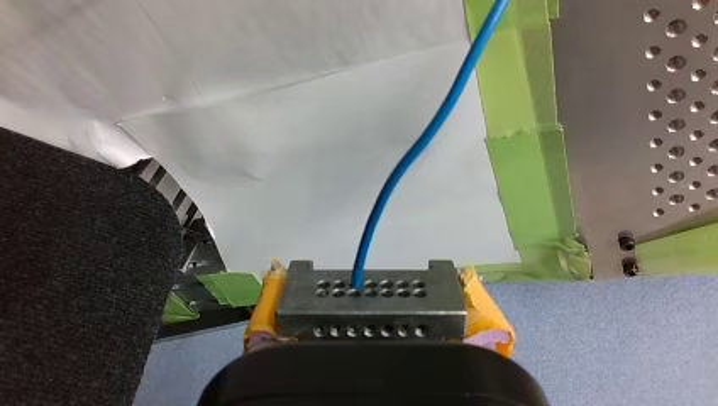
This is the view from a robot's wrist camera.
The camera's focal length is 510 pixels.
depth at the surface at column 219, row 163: 39.2 cm
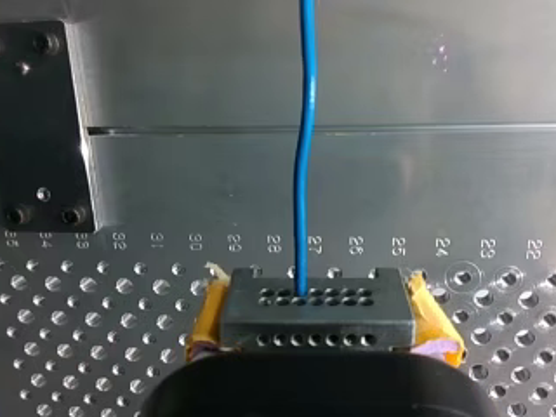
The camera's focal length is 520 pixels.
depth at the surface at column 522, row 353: 24.5 cm
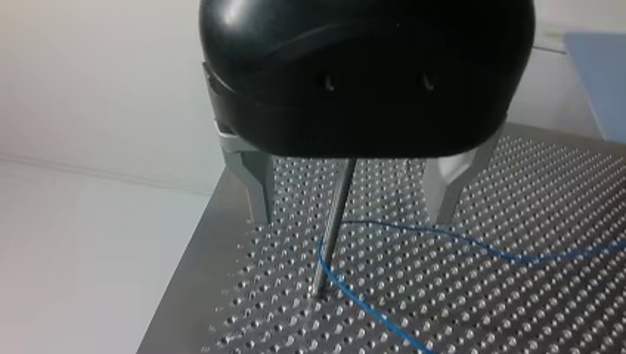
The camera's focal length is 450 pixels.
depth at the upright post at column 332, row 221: 36.3 cm
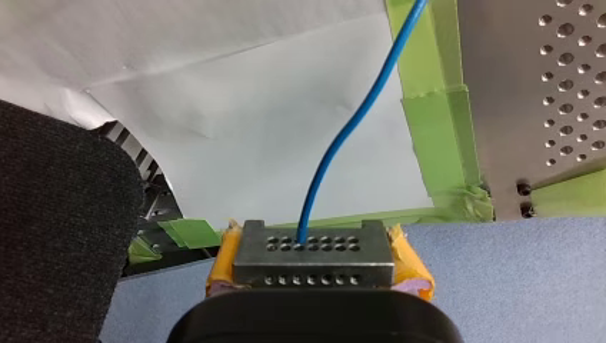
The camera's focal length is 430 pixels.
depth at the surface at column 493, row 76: 28.0 cm
